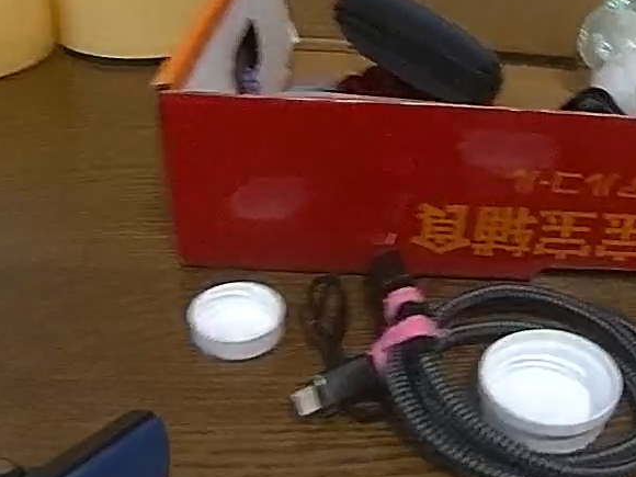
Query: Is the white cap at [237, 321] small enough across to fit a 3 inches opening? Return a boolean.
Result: true
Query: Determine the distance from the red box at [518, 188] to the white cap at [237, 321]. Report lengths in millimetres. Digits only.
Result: 103
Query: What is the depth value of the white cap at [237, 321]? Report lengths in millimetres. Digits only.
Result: 257
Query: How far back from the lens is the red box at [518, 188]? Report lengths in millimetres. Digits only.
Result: 276
